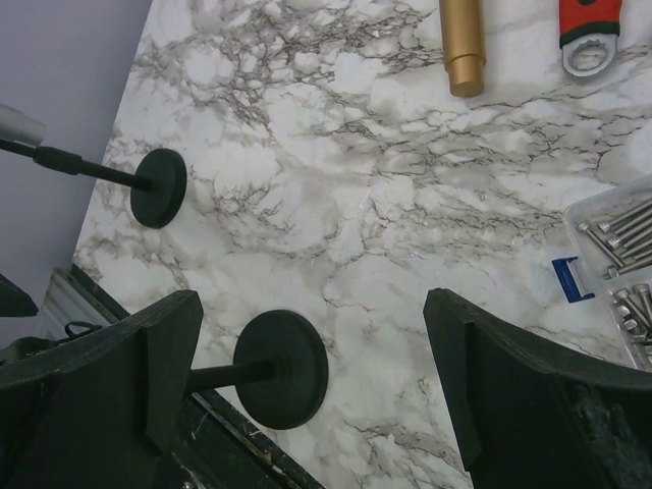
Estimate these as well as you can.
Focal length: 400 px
Q: Relative to the gripper in the camera image, which side does the gold microphone leave unoccupied, left or right?
A: left
Q: Is 'go left' good advice for getting the gripper to the gold microphone, judging by the camera view?
A: no
